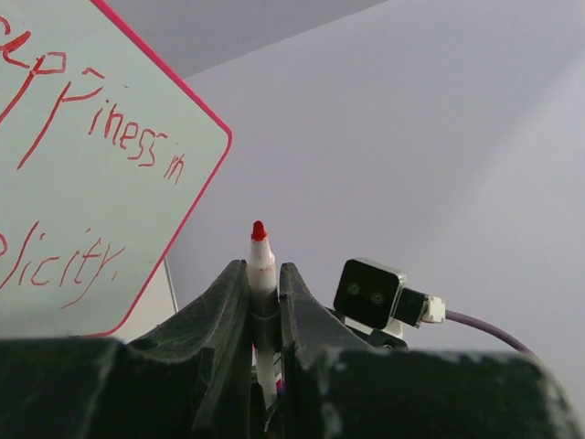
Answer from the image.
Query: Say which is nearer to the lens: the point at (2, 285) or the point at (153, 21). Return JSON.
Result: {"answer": "point at (2, 285)"}
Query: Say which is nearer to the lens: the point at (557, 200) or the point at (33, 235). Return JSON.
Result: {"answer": "point at (33, 235)"}
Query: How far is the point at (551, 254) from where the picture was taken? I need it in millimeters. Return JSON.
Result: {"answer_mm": 703}
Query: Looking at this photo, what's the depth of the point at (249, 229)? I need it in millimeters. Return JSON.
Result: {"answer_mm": 794}
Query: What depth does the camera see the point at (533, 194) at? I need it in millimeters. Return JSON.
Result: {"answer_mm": 724}
